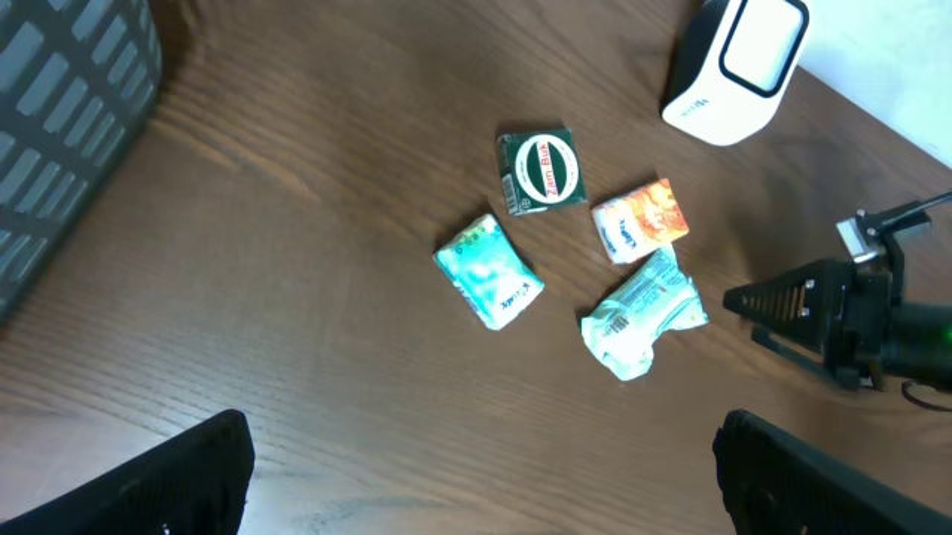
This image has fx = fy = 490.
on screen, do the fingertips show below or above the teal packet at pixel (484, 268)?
In the photo, the fingertips are below the teal packet at pixel (484, 268).
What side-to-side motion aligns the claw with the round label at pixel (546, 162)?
Should be 5.4 cm right.
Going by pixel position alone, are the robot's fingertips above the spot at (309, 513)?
Yes.
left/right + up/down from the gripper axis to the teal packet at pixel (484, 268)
The gripper should go 0.3 cm right and 8.6 cm down.
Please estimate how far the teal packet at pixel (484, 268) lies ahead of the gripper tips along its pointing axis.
Approx. 25.3 cm.
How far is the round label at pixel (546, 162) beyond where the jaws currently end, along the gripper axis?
About 32.0 cm.
